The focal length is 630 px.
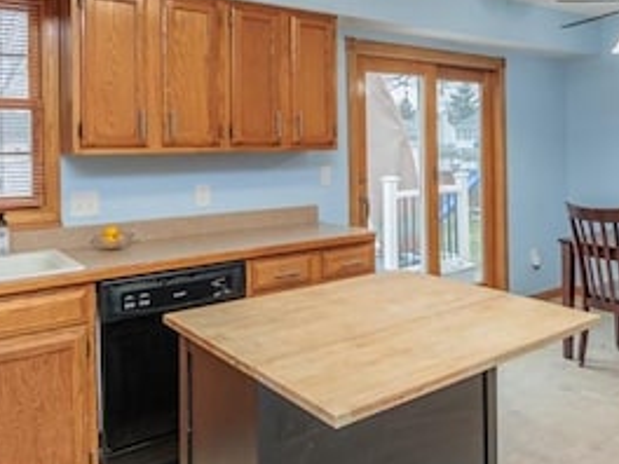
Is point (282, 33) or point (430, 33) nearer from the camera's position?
point (282, 33)

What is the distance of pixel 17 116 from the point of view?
292cm

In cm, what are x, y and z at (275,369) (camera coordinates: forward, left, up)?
(145, 7, -29)

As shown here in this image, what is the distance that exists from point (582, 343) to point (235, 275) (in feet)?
7.49

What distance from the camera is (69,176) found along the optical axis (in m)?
3.00

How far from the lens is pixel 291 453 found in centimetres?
156

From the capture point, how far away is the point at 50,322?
2456 mm

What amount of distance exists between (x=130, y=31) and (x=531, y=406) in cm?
268

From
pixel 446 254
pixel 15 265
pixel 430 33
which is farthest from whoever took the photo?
pixel 446 254

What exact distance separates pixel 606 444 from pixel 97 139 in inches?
104

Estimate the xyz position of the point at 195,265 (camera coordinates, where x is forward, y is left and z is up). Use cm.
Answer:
(273, 46, -12)

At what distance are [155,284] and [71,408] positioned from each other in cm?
53

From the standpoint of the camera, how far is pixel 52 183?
117 inches

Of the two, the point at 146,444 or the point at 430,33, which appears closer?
the point at 146,444

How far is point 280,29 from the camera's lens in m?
3.19

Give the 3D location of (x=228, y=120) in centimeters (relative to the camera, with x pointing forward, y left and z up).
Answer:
(308, 38, 56)

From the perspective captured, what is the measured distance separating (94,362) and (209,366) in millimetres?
998

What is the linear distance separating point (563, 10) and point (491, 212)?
66.1 inches

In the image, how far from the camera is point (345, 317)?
6.04 feet

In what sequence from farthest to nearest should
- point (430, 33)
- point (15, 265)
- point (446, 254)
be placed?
point (446, 254)
point (430, 33)
point (15, 265)

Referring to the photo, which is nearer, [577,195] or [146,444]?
[146,444]

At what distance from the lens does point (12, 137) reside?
2919 mm

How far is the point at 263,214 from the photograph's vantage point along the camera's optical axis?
140 inches
